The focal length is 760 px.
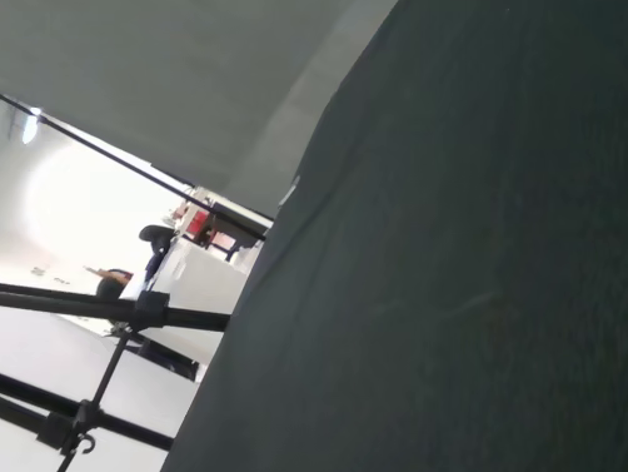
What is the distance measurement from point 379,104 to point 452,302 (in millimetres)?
358

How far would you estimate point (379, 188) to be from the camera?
1.470 feet

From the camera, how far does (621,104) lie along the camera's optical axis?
8.70 inches

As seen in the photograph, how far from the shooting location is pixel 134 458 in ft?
6.931

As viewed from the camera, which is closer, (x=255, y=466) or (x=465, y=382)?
(x=465, y=382)

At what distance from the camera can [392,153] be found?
0.463 meters

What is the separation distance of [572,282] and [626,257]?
19 millimetres

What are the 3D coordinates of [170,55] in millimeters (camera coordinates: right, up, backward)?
(-337, 426, -1816)

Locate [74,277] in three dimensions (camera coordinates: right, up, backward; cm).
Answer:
(-206.2, -35.6, -667.8)

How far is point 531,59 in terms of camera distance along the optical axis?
317 millimetres

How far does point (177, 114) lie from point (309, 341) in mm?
1636

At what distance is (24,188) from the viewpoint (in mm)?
6735

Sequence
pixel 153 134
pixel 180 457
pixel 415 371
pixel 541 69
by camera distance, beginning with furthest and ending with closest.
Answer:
pixel 153 134 > pixel 180 457 > pixel 541 69 > pixel 415 371

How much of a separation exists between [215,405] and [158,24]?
1.350 m

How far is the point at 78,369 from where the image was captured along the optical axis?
240.6 cm

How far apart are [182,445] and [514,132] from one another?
42.8cm

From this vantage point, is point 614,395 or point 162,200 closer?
point 614,395

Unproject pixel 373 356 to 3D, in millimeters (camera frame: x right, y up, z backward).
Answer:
(24, -49, -308)

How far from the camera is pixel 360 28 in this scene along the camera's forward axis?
1.725 metres

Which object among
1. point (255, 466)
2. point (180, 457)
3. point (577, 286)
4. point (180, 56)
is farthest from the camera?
point (180, 56)

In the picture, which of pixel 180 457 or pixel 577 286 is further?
pixel 180 457

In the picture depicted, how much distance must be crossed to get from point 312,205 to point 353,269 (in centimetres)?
24.4

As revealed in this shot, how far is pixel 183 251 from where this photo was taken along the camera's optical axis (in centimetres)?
274.9
